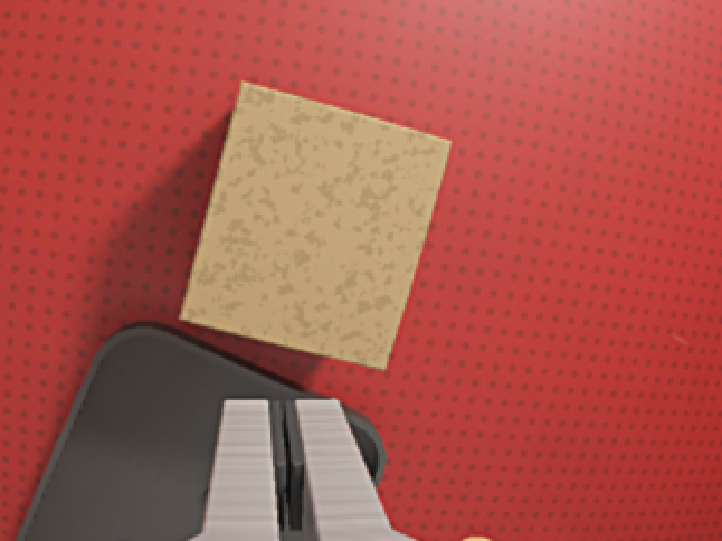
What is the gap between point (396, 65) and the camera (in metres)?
0.294

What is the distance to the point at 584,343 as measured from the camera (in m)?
0.332

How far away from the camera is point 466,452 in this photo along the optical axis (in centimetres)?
33.2

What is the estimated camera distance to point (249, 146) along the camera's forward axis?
0.220 meters

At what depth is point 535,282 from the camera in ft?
1.057

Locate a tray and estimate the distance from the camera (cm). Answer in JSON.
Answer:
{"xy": [153, 459], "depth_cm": 30.4}

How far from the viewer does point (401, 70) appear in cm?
29.5

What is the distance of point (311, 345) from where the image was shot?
23.5 cm

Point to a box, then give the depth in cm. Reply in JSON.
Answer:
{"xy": [314, 226], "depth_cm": 22.8}

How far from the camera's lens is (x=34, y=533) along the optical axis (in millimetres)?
301
